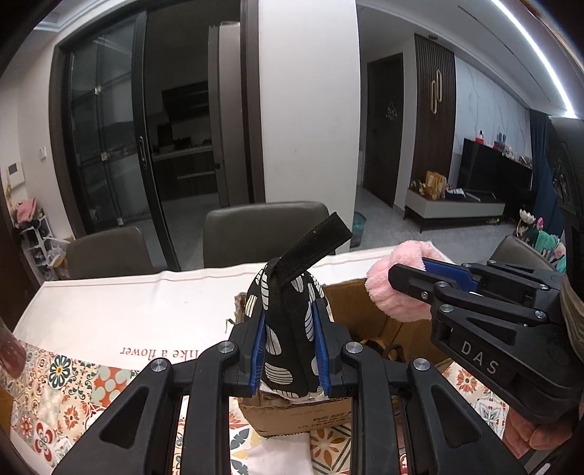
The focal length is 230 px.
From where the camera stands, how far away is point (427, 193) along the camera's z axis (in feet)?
6.77

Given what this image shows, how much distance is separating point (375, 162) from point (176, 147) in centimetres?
305.4

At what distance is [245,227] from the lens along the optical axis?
0.61m

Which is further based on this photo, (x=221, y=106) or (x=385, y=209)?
(x=385, y=209)

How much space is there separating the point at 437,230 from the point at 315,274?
2.41 m

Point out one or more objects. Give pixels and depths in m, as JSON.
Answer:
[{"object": "cardboard box", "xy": [350, 296], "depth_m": 0.291}, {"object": "oven mitt", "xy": [288, 321], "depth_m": 0.094}]

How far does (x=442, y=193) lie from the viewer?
6.675ft

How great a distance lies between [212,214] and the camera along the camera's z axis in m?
0.60

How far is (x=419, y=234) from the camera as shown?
215.9 cm

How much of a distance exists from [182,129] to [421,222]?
3.54 metres

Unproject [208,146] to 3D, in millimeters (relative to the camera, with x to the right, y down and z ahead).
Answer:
(-1116, -1407, 2742)

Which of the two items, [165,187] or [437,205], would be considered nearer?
[437,205]

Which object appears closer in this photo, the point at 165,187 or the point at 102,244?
the point at 102,244

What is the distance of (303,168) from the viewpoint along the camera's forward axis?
4.211 feet

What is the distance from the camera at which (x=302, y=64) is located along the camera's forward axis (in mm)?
935

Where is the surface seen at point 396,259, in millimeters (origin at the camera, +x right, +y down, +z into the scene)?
(77, 8, 149)

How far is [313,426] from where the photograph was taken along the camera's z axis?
8.16 inches

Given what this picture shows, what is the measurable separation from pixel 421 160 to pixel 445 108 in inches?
30.80
